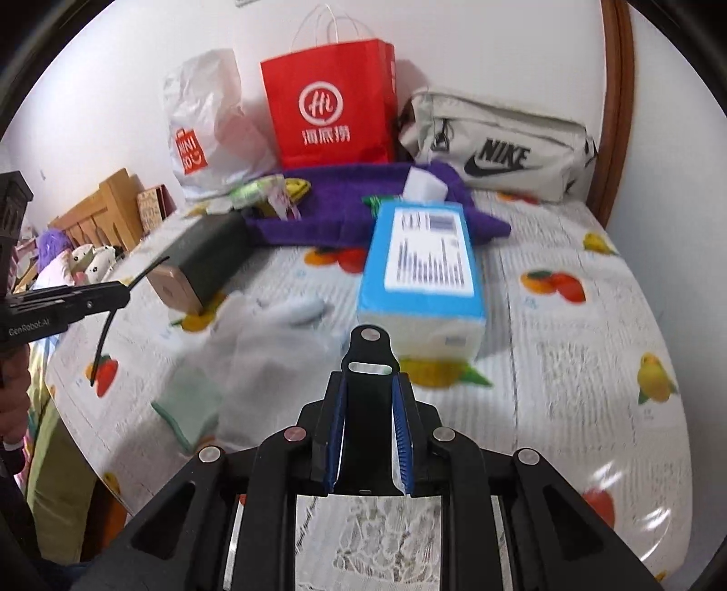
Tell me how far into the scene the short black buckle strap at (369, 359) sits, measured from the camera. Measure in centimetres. 12.7
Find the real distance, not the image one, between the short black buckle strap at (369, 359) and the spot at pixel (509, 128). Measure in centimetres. 46.2
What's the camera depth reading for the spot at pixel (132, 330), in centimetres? 26.1
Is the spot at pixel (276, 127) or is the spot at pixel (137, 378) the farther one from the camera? spot at pixel (276, 127)
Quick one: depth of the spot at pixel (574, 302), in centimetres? 24.2
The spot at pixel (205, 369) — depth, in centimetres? 21.0
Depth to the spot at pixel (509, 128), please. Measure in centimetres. 35.4
